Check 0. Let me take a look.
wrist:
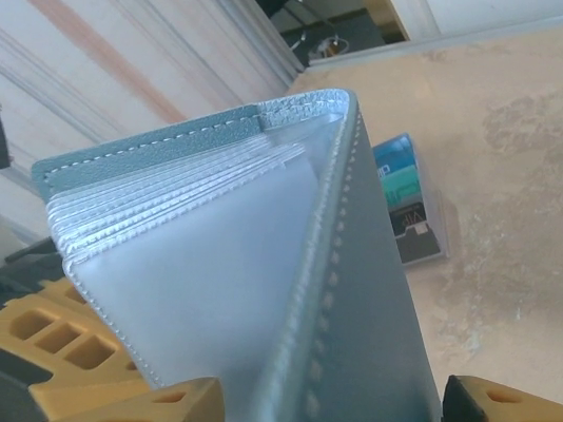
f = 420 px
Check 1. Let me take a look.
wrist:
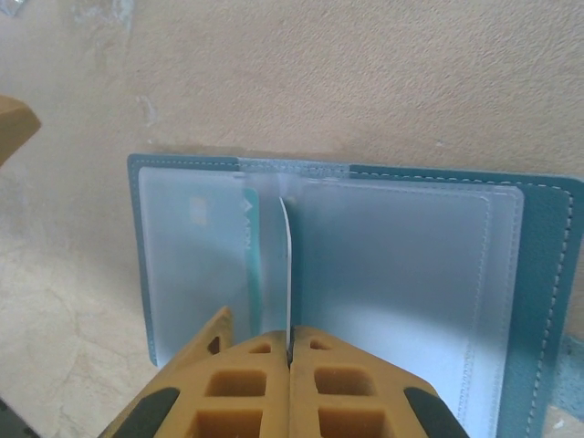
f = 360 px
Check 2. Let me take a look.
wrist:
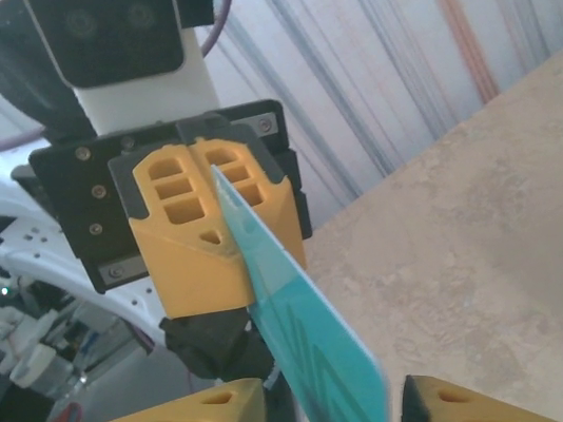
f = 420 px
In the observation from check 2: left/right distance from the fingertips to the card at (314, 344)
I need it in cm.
0.4 centimeters left.

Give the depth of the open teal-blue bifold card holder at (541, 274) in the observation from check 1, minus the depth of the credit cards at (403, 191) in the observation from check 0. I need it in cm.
-33.4 centimeters.

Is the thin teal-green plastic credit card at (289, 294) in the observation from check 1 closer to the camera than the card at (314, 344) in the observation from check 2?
No.

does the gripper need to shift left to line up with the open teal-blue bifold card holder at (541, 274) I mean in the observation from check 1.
No.

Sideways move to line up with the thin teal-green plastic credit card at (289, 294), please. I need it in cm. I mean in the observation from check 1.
0.1 centimeters left.

